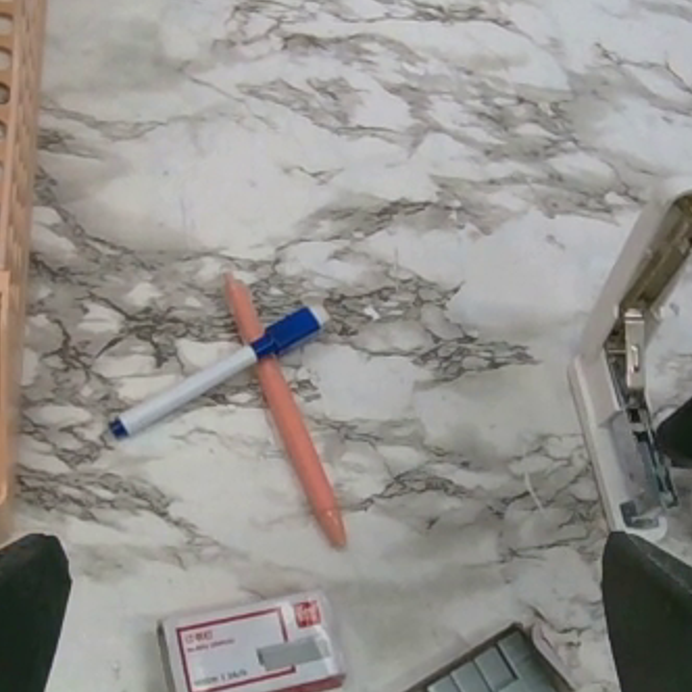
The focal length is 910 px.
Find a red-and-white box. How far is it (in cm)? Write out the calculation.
Location: (253, 653)
Opposite edges: (168, 672), (334, 639)
Size in pixels = sqrt((334 - 168)**2 + (672 - 639)**2) = 169 px
Physical size ~ 6.6 cm
Distance from the camera = focal length * physical size / size in pixels = 910 * 6.6 / 169 = 35.5 cm
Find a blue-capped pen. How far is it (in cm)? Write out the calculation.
Location: (303, 324)
Opposite edges: (109, 430), (325, 312)
Size in pixels = sqrt((325 - 109)**2 + (430 - 312)**2) = 246 px
Physical size ~ 10.9 cm
Distance from the camera = focal length * physical size / size in pixels = 910 * 10.9 / 246 = 40.3 cm
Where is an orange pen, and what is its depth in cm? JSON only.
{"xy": [290, 424], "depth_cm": 40.6}
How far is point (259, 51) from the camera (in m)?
0.508
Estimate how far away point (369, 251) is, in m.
0.472
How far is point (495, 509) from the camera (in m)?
0.430
